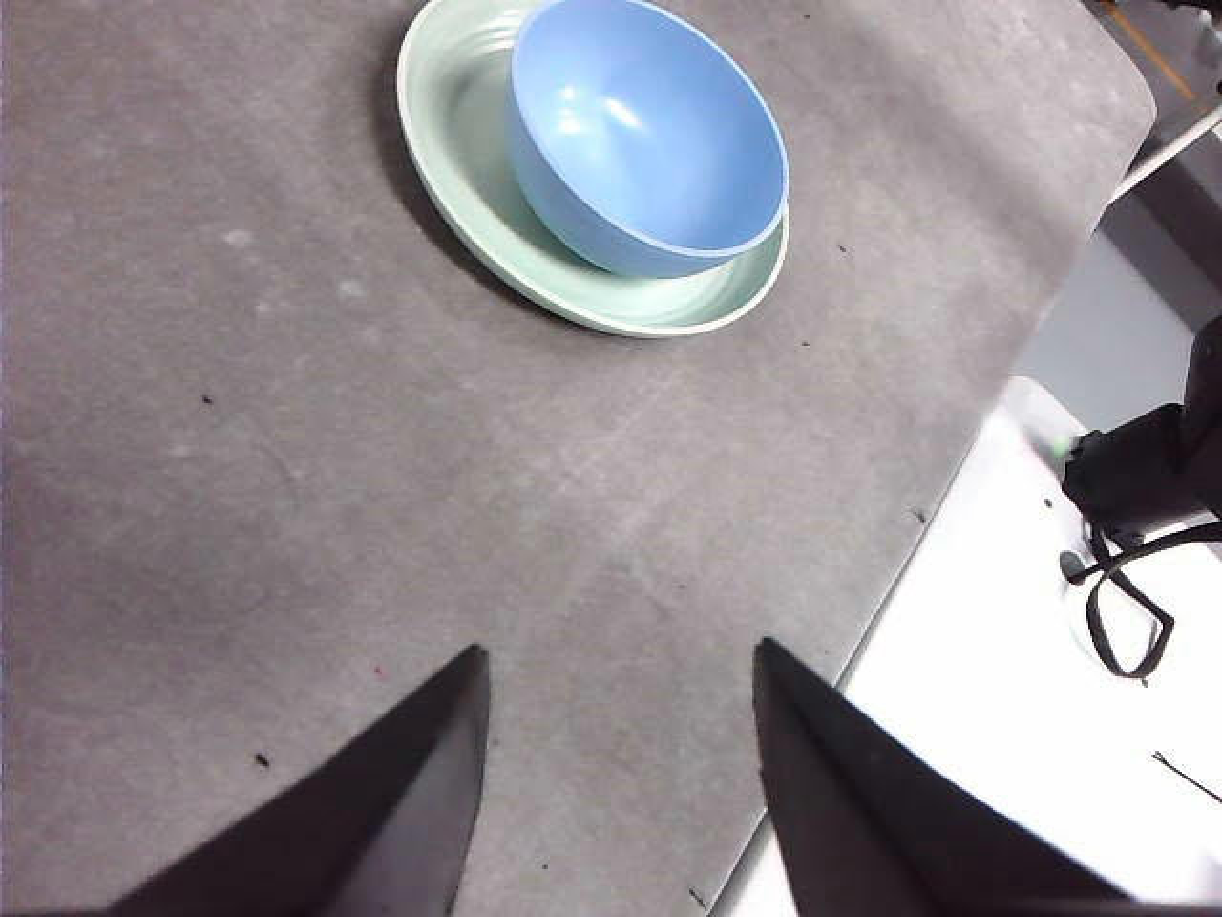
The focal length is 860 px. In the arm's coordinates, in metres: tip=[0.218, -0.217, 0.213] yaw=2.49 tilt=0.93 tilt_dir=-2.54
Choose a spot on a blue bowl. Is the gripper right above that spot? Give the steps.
Blue bowl: pixel (646, 151)
Going straight down, the gripper lands at: (393, 825)
Gap right in the image ≈ 0.083 m
Gap up in the image ≈ 0.321 m
Image right, in the arm's axes = (cos(yaw), sin(yaw)) = (cos(2.49), sin(2.49)) = (-0.795, 0.606)
Image up, in the arm's axes = (-sin(yaw), cos(yaw)) = (-0.606, -0.795)
Move = gap right · image right + gap up · image up = 0.083 · (-0.795, 0.606) + 0.321 · (-0.606, -0.795) = (-0.261, -0.205) m
New position = tip + move = (0.218, -0.217) + (-0.261, -0.205) = (-0.043, -0.422) m
Distance to move = √((-0.261)² + (-0.205)²) = 0.332 m
Lined up (within 0.02 m)? 0.332 ≥ 0.02, so no
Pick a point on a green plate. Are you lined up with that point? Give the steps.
Green plate: pixel (455, 48)
Going straight down, the gripper lands at: (393, 825)
Gap right in the image ≈ -0.020 m (measured parallel to the ground, though from here the point appears right of the landing spot)
Gap up in the image ≈ 0.329 m
Image right, in the arm's axes = (cos(yaw), sin(yaw)) = (cos(2.49), sin(2.49)) = (-0.795, 0.606)
Image up, in the arm's axes = (-sin(yaw), cos(yaw)) = (-0.606, -0.795)
Move = gap right · image right + gap up · image up = -0.020 · (-0.795, 0.606) + 0.329 · (-0.606, -0.795) = (-0.183, -0.274) m
New position = tip + move = (0.218, -0.217) + (-0.183, -0.274) = (0.035, -0.491) m
Distance to move = √((-0.183)² + (-0.274)²) = 0.329 m
Lined up (within 0.02 m)? 0.329 ≥ 0.02, so no
